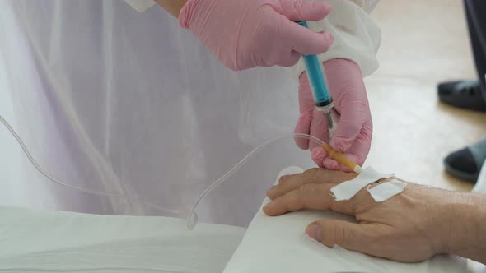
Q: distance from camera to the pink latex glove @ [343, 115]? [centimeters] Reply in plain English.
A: Roughly 89.3 cm from the viewpoint.
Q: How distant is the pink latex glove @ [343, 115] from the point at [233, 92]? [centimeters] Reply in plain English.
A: It's about 19.3 cm.
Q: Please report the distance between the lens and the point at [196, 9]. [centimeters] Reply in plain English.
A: That's 85.3 cm.
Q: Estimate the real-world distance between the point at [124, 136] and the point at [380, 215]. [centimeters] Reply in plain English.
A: Around 37.7 cm, point to point.
